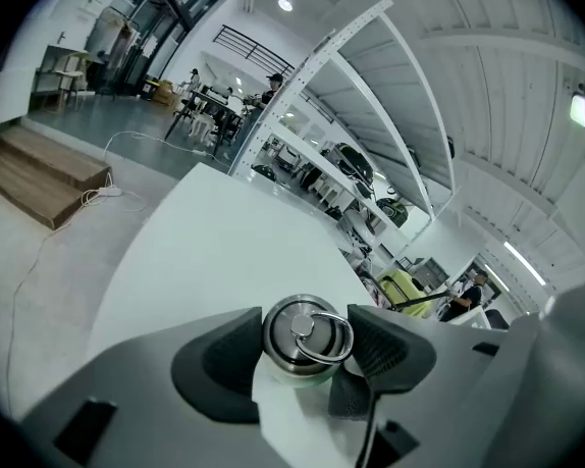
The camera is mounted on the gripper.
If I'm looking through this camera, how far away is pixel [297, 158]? ~4997mm
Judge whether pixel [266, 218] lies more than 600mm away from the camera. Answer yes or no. no
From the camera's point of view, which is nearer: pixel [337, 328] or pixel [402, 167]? pixel [337, 328]
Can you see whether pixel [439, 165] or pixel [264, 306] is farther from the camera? pixel [439, 165]
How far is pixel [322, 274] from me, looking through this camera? ~403mm
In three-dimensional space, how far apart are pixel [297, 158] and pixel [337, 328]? ~5585mm
